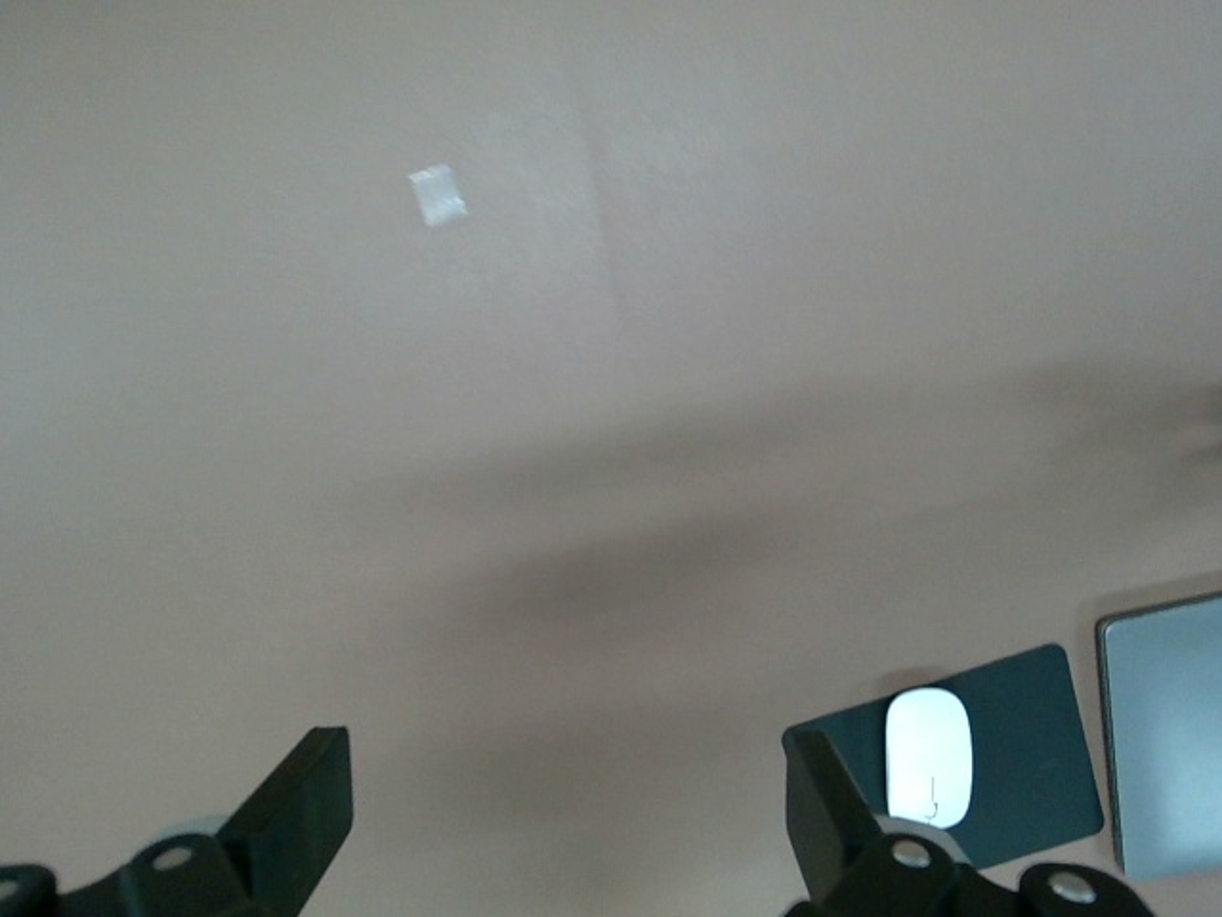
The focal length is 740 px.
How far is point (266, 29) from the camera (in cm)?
41.4
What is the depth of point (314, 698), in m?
0.506
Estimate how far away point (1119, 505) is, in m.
0.487
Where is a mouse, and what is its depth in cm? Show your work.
Pixel: (927, 717)
Opposite edges: (886, 758), (972, 758)
Apparent size = 972 - 886 = 86 px
Actual size ~ 6.0 cm
Depth = focal length * actual size / apparent size = 740 * 6.0 / 86 = 51.6 cm
